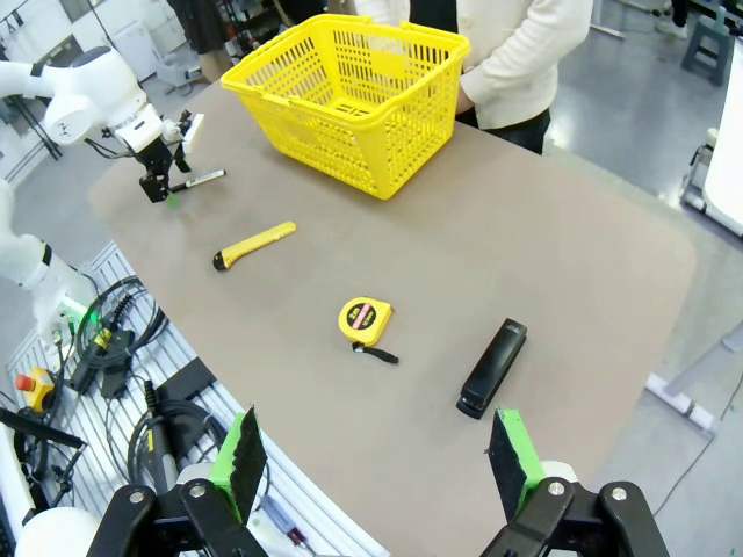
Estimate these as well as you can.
spatial distance the tape measure seen at column 366, row 319 to the stapler seen at column 493, row 367 (inches) = 6.7
depth of the stapler seen at column 493, row 367 (inches) = 17.4
nearer item, the utility knife seen at column 253, row 244 vs the tape measure seen at column 366, row 319 = tape measure
the stapler seen at column 493, row 367 size along longest axis (inches) = 4.7
